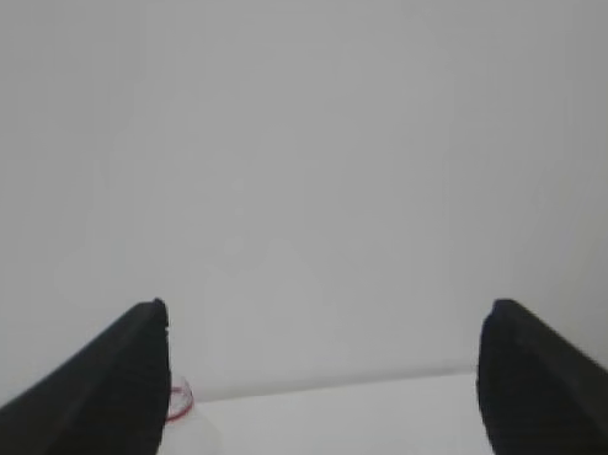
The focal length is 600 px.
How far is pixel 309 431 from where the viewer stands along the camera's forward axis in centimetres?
65.5

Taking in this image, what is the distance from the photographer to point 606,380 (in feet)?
0.276

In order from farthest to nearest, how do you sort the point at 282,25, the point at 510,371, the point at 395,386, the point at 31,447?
the point at 395,386 > the point at 282,25 > the point at 510,371 > the point at 31,447

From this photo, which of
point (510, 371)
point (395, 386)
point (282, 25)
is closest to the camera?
point (510, 371)

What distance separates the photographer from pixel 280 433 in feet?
2.154

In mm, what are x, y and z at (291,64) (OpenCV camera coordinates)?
(-11, -143, 524)

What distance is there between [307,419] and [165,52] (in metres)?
0.408

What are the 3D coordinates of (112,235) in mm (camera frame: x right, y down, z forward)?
(-188, 7, 605)

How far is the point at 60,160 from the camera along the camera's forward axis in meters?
0.567

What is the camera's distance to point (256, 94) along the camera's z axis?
0.536 metres

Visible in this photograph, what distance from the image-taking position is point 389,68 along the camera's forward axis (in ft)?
1.728

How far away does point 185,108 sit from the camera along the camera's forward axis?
54.2cm

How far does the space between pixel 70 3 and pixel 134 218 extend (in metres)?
0.203

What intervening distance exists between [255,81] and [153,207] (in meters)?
0.162

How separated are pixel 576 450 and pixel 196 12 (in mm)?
487

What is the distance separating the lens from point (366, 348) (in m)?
0.680

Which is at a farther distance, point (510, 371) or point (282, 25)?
point (282, 25)

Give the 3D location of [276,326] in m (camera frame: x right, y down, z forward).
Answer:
(-0.030, 0.107, 0.663)

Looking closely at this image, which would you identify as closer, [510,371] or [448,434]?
[510,371]

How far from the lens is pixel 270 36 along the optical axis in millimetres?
512

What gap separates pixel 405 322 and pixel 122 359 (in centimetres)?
59.2
